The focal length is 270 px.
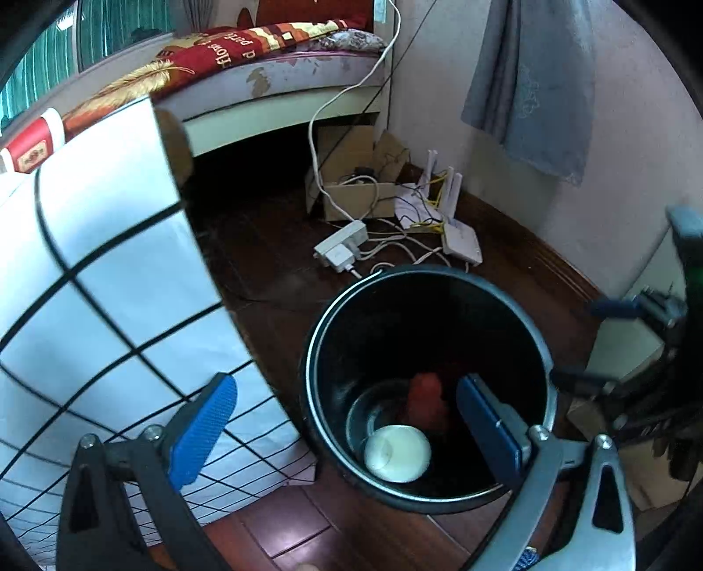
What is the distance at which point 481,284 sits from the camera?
10.49 inches

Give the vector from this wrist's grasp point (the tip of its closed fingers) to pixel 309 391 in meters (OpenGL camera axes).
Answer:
(-0.025, -0.036, -0.067)

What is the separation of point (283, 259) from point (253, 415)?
1.781 ft

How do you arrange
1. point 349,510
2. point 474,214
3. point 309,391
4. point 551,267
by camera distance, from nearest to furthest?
1. point 309,391
2. point 349,510
3. point 551,267
4. point 474,214

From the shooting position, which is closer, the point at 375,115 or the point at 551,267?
the point at 551,267

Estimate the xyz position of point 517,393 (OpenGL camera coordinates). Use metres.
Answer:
(0.192, -0.103, -0.237)

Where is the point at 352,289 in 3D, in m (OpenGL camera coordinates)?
(0.009, 0.009, -0.260)

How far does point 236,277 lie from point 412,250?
43.9 cm

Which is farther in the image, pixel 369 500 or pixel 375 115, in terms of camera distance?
pixel 375 115

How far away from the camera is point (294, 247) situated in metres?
0.67

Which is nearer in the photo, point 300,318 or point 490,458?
point 490,458

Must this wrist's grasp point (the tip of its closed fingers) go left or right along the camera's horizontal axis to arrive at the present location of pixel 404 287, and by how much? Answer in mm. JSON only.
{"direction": "right", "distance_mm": 68}

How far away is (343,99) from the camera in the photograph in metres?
0.64

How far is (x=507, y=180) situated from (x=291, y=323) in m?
0.69

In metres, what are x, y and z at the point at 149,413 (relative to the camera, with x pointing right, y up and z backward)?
(-0.088, -0.052, -0.090)

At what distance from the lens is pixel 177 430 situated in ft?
0.22

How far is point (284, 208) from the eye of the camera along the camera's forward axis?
780 millimetres

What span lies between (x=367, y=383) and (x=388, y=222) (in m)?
0.47

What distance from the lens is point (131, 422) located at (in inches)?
3.37

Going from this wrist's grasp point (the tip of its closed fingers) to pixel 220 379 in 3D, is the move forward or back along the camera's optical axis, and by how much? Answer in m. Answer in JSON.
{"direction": "back", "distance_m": 0.030}

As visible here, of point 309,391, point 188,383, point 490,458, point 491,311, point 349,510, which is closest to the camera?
point 490,458

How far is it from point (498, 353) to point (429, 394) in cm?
12.8

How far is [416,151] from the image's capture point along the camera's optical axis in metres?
0.80

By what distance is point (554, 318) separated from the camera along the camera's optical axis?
1.720ft

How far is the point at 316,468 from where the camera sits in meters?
0.35

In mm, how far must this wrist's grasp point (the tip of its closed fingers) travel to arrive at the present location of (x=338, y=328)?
134

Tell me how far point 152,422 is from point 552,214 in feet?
2.73
